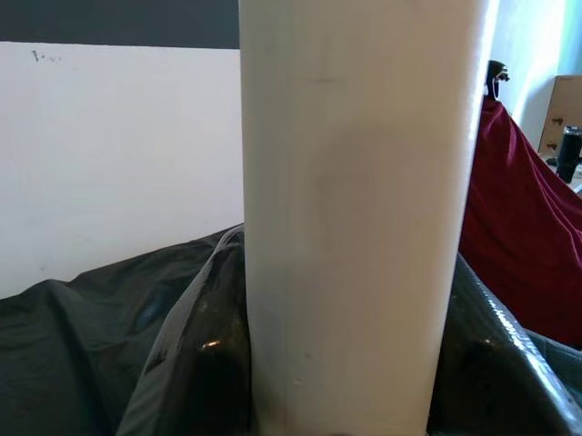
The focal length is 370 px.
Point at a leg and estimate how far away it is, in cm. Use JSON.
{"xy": [363, 227], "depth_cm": 5.4}
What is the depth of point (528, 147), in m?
1.015
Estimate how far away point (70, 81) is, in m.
0.496
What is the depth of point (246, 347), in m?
0.062
